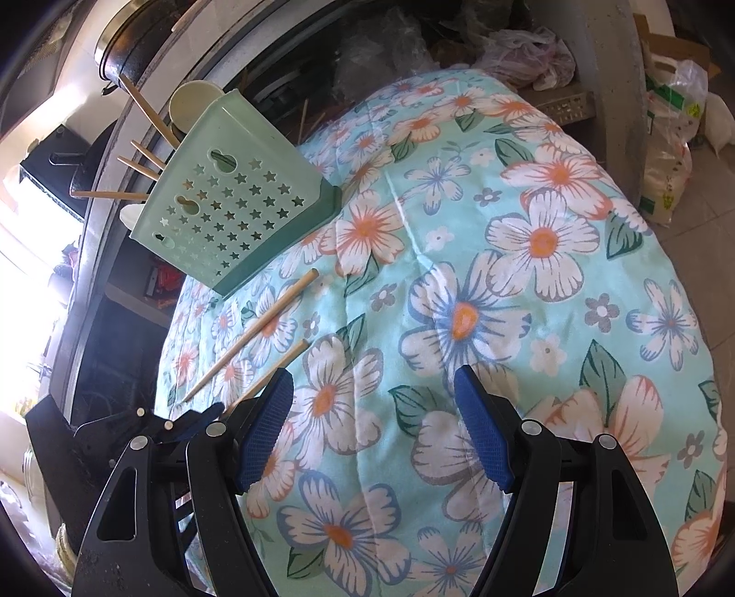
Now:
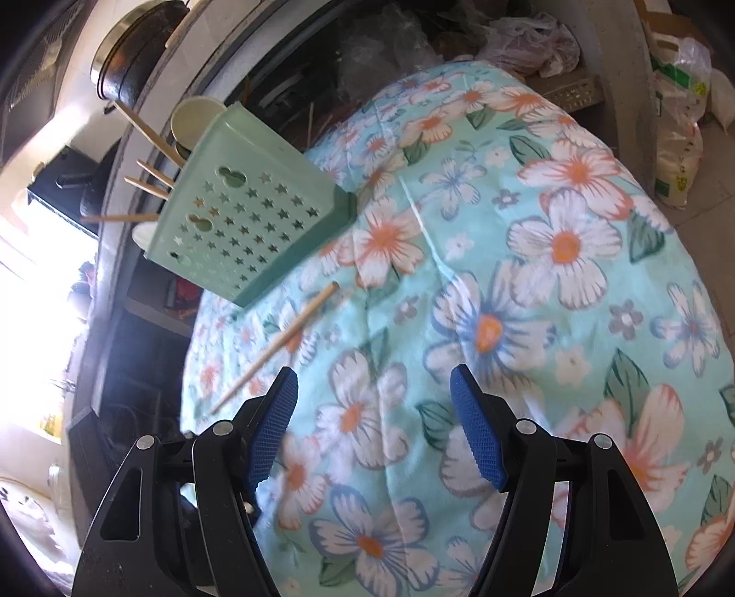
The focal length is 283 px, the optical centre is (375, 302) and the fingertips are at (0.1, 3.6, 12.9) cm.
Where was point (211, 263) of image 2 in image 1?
[194, 247]
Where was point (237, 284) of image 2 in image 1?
[218, 270]
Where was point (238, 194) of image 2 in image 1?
[227, 179]
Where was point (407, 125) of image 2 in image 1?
[397, 125]
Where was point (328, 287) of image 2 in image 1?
[307, 274]
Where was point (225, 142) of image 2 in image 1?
[220, 126]
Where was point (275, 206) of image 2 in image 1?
[262, 193]
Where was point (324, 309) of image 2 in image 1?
[302, 296]
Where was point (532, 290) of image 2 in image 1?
[508, 282]
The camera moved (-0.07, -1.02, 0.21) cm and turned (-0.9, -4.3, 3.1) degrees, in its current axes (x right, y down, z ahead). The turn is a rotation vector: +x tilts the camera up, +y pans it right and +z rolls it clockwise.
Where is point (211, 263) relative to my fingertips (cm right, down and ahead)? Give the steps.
Same point in image 1: (194, 247)
Lens distortion: too large to triangulate
Estimated depth ≈ 24.2 cm
Right of the camera ≈ -16.2 cm
Down from the camera ≈ -3.8 cm
Offset = (right, down, depth) − fingertips = (-16.2, -3.8, 24.2) − (0.1, 3.6, 12.9) = (-16.3, -7.4, 11.3) cm
Between the fingers? no
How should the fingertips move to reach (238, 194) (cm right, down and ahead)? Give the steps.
Same point in image 1: (227, 179)
Lens distortion: too large to triangulate
Estimated depth ≈ 18.8 cm
Right of the camera ≈ -10.6 cm
Down from the camera ≈ -8.3 cm
Offset = (right, down, depth) − fingertips = (-10.6, -8.3, 18.8) − (0.1, 3.6, 12.9) = (-10.7, -11.9, 5.9) cm
Between the fingers? no
